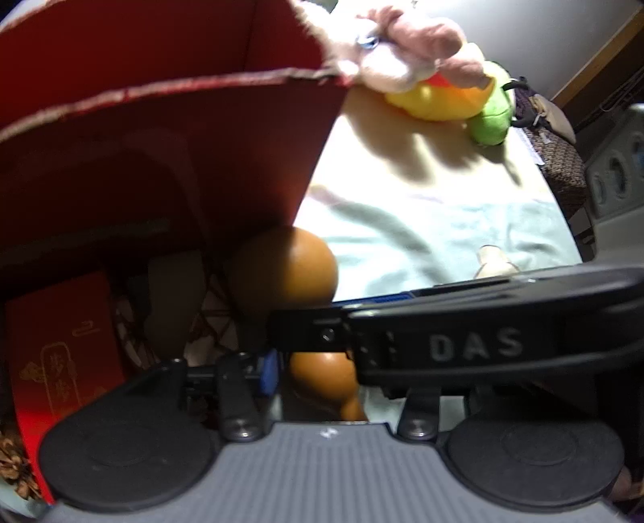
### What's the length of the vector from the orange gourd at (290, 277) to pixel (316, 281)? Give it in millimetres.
approx. 12 mm

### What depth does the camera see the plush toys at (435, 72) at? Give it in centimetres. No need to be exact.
approx. 23 cm

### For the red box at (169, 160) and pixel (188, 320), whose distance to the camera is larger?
pixel (188, 320)

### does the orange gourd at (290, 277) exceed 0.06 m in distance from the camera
yes

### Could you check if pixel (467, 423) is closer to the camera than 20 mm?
no

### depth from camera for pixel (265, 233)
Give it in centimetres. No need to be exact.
approx. 14 cm

